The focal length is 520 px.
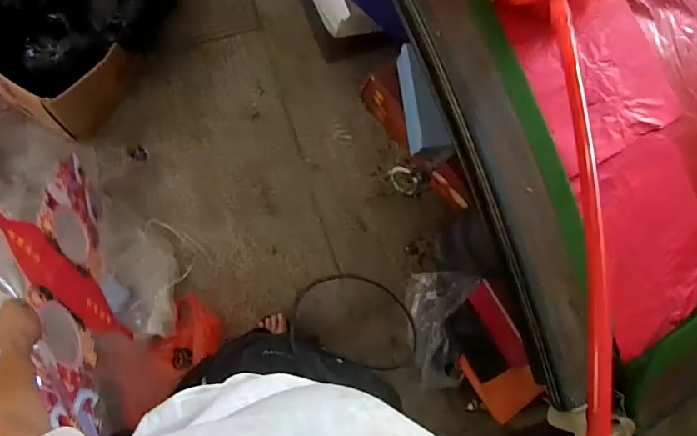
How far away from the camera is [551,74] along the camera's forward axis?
73.5 cm

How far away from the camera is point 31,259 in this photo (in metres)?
0.672

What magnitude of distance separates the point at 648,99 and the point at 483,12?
1.108 feet

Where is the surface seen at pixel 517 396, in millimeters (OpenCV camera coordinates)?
(461, 491, 1293)

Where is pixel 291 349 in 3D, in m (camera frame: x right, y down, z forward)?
(-0.059, 0.140, 0.534)

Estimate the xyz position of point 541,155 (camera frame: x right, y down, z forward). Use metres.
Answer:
(0.263, -0.082, 0.660)

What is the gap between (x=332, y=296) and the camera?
1.335 metres

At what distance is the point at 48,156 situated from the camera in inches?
49.28

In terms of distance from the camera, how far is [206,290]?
1345 millimetres

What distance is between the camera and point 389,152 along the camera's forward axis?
1449 mm

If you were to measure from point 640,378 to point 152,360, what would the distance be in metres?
1.015

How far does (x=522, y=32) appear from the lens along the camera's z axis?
743mm

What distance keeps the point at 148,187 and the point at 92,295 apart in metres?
0.615

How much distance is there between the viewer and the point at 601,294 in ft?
1.460

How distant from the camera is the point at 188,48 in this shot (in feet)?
4.851
